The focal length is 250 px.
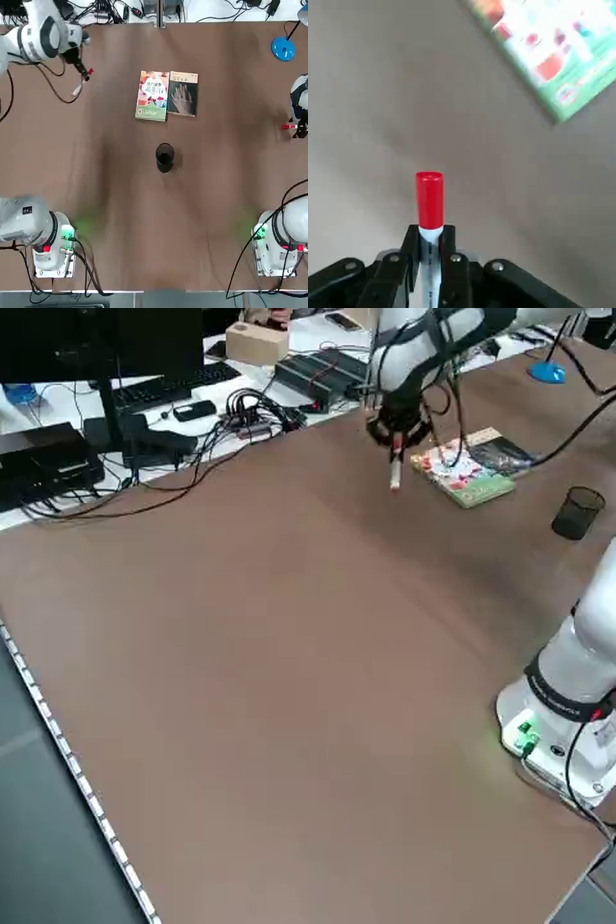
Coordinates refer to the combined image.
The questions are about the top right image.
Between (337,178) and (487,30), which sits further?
(487,30)

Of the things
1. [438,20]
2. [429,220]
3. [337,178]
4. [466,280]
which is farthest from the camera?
[438,20]

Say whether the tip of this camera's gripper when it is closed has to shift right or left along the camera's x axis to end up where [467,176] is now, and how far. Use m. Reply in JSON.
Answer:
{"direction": "right", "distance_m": 0.026}

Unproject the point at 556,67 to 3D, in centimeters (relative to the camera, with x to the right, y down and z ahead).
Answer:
(13.3, -12.3, 36.3)

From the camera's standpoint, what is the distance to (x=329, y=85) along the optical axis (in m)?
0.315

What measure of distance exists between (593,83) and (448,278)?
37.2 cm

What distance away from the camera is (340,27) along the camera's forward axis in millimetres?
319

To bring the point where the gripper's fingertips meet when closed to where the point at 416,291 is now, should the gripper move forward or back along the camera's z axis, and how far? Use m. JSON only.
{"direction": "forward", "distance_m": 0.138}

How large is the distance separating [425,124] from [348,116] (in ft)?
0.338

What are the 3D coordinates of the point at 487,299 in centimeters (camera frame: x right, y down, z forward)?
(1.0, 5.9, 10.0)

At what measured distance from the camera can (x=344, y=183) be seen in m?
0.318

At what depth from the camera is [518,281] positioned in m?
0.094

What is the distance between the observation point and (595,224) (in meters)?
0.386

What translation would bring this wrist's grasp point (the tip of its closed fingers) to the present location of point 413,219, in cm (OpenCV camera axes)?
(-4.8, 3.6, 18.1)

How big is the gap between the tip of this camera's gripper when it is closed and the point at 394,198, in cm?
19.1

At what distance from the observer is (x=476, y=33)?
0.354 meters

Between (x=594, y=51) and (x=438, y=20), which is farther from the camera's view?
(x=594, y=51)

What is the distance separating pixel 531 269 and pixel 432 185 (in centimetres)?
30.4

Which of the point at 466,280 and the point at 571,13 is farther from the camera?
the point at 571,13

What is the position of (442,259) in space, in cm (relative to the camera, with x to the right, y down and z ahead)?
(-0.9, 4.8, 11.2)

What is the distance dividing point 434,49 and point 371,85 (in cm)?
9.9

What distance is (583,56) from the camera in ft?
1.214

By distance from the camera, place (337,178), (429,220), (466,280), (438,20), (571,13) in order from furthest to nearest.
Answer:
(571,13) > (438,20) > (337,178) > (429,220) > (466,280)

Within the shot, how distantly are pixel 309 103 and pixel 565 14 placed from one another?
375 millimetres

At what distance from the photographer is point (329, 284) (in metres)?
0.088

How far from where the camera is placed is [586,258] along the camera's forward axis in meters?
0.383

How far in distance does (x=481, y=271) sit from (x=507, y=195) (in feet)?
0.843
